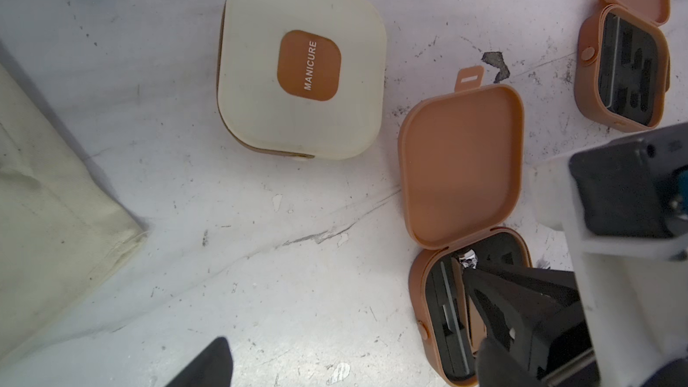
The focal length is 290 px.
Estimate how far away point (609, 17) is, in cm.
29.4
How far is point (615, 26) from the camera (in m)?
0.30
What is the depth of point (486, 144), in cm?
22.9
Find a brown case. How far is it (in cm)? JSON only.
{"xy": [462, 131], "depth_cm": 22.2}
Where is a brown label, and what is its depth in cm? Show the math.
Location: (308, 56)
Edge pixels: (304, 97), (313, 34)
Span in the image = √((313 - 304)² + (97 - 34)²) = 64 px
True span ≈ 4.0 cm
Depth = focal length × true span / span in the image = 290 × 4.0 / 64 = 18.1 cm
